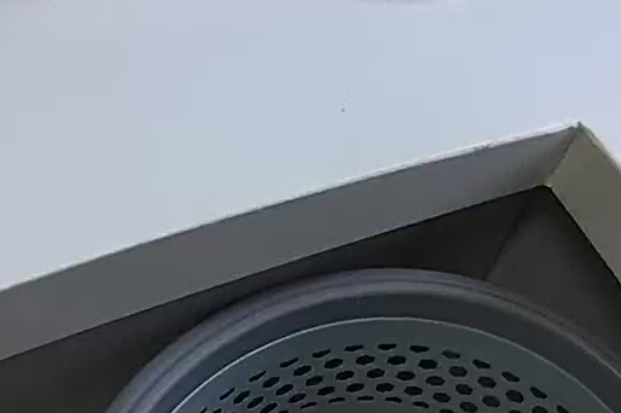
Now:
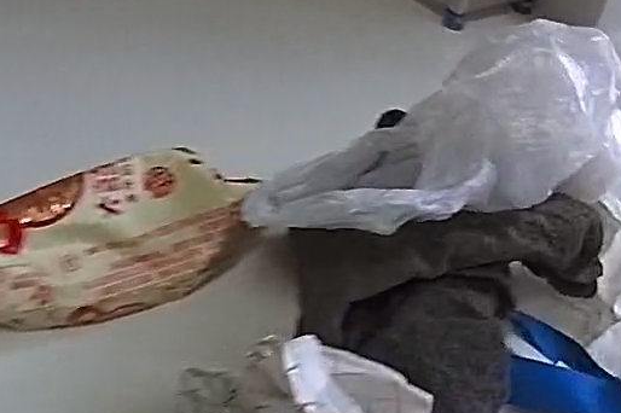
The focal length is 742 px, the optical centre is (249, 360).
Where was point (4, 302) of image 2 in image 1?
out of view
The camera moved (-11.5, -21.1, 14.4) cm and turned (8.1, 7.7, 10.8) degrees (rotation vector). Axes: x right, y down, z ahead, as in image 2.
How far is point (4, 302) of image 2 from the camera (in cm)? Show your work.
Same point in image 1: out of view, so can't triangulate
Estimated depth ≈ 19.4 cm
